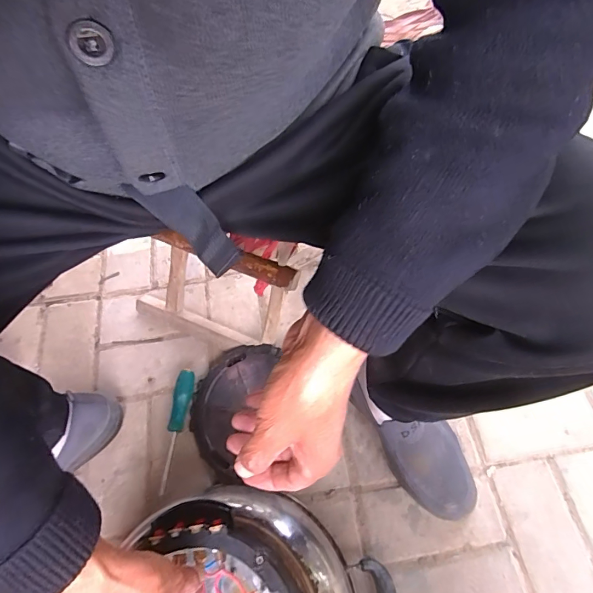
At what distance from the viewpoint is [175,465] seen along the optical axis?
0.619 m

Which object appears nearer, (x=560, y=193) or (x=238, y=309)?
(x=560, y=193)

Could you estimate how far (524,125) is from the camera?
0.199 m

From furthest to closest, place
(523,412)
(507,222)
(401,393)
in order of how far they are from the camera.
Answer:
(523,412) → (401,393) → (507,222)

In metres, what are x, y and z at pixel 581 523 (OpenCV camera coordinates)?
(0.403, 0.320, 0.576)

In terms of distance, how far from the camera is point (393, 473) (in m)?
0.612

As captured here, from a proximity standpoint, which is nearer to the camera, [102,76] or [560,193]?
[102,76]

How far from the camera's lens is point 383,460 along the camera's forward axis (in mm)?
625

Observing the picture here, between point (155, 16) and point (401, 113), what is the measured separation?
0.440 ft

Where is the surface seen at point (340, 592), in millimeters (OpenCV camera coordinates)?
(49, 335, 461)

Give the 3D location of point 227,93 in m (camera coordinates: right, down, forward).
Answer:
(-0.030, -0.088, 0.176)

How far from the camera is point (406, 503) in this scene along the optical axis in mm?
595

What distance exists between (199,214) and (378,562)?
1.679 feet

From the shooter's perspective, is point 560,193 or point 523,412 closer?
point 560,193

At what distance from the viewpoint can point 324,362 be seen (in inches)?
9.24

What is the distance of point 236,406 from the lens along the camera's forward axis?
63.3 centimetres

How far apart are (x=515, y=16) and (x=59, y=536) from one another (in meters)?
0.370

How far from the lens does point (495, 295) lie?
0.828 feet

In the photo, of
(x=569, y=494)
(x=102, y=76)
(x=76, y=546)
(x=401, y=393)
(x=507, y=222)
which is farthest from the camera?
(x=569, y=494)

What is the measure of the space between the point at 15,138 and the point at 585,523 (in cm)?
78.8

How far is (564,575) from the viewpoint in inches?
21.53

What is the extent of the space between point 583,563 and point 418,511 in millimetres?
222

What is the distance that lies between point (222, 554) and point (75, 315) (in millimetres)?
538
